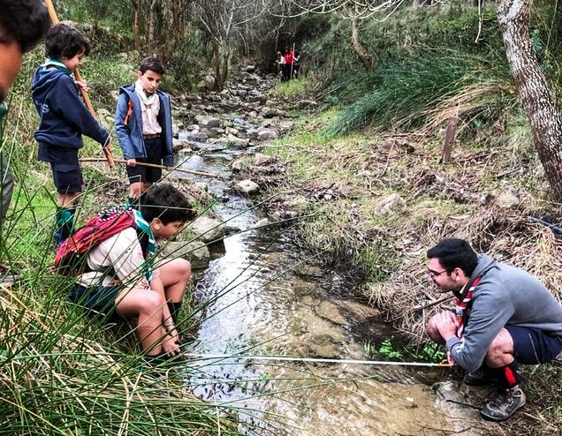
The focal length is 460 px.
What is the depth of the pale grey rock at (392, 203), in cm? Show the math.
Edge pixels: (374, 211), (405, 200)
True size ≈ 32.9 cm
Apparent size = √((405 - 374)² + (211 - 200)²) = 33 px
Depth = focal length × true size / apparent size = 460 × 32.9 / 33 = 458.6 cm
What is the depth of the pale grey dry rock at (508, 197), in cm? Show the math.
Edge pixels: (495, 200), (519, 200)
True size ≈ 20.7 cm
Apparent size = 519 - 495 = 24 px
Depth = focal length × true size / apparent size = 460 × 20.7 / 24 = 396.8 cm
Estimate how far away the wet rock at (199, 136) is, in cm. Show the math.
Edge pixels: (188, 136), (208, 137)
True size ≈ 37.7 cm
Apparent size = √((208 - 188)² + (137 - 136)²) = 20 px
Depth = focal length × true size / apparent size = 460 × 37.7 / 20 = 867.1 cm
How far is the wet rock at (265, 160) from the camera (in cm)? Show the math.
Edge pixels: (254, 156), (275, 160)
True size ≈ 31.0 cm
Apparent size = √((275 - 254)² + (160 - 156)²) = 21 px
Depth = focal length × true size / apparent size = 460 × 31.0 / 21 = 679.0 cm
